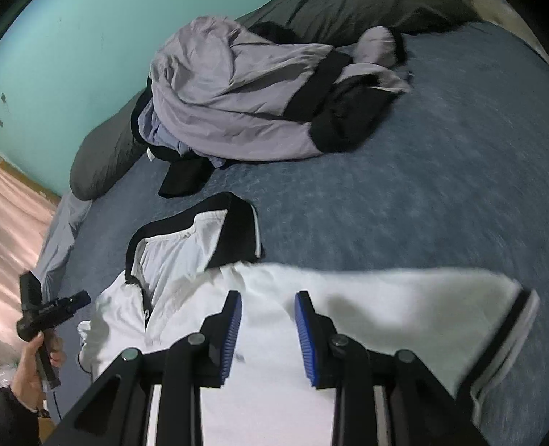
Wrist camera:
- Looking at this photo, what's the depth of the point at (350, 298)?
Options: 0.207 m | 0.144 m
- 0.144 m
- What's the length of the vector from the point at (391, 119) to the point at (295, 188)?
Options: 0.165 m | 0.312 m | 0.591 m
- 0.165 m
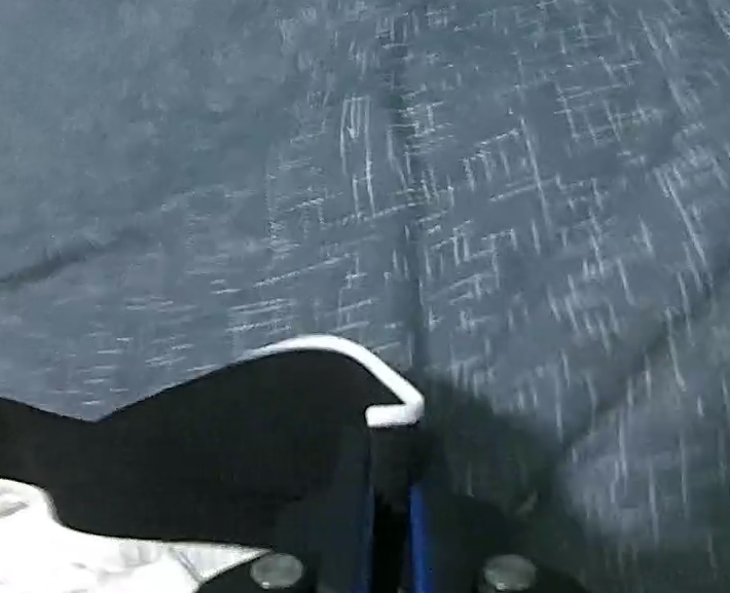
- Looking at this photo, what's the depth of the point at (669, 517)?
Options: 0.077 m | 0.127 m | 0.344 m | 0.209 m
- 0.127 m
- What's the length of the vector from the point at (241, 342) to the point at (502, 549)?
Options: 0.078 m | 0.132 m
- 0.132 m
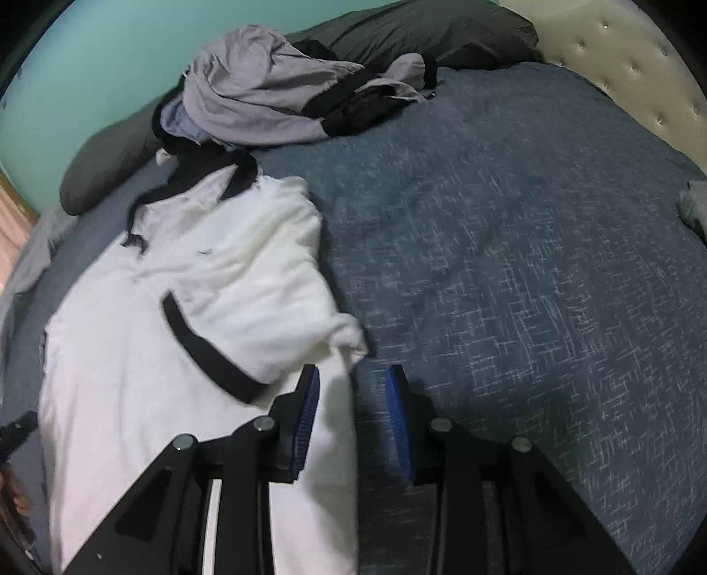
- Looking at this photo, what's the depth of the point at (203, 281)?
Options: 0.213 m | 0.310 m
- 0.213 m
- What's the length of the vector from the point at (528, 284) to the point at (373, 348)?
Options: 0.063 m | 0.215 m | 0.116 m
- 0.116 m
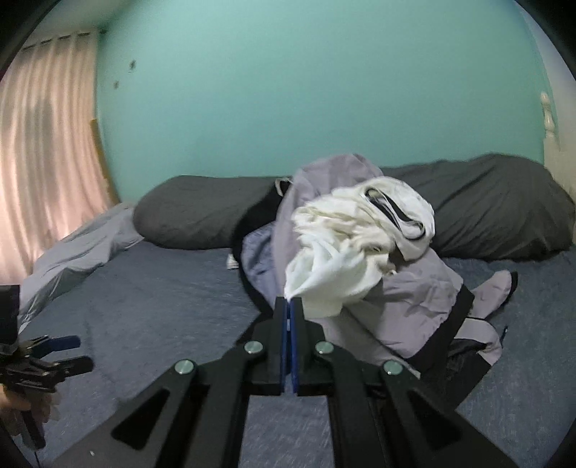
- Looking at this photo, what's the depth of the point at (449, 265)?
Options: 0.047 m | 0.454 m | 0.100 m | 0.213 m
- 0.454 m
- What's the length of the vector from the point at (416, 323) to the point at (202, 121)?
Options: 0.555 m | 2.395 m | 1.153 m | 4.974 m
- 1.153 m
